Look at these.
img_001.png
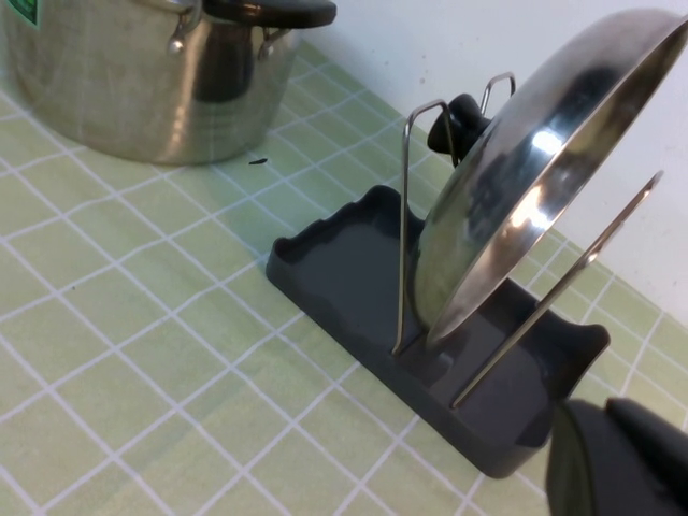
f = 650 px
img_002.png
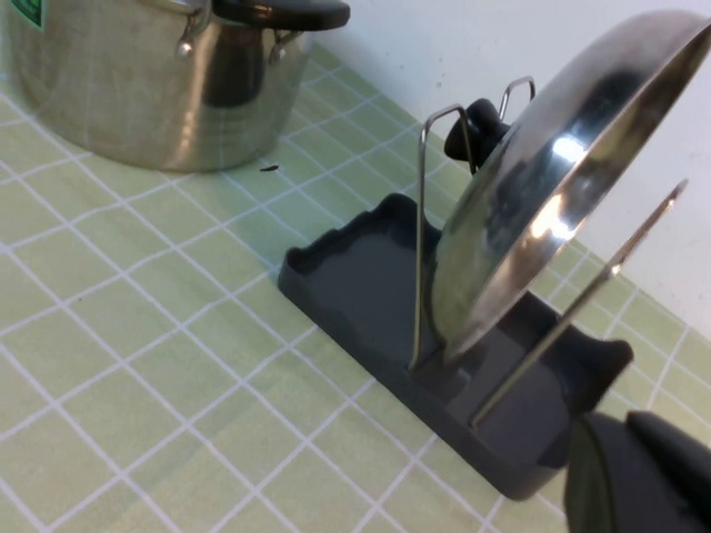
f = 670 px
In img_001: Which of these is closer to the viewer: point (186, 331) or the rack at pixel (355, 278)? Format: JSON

{"result": "point (186, 331)"}

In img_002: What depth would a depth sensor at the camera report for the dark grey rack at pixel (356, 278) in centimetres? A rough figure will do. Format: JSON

{"result_cm": 47}

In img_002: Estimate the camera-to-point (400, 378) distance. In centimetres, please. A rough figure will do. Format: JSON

{"result_cm": 40}

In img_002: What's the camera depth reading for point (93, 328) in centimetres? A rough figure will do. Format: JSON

{"result_cm": 37}

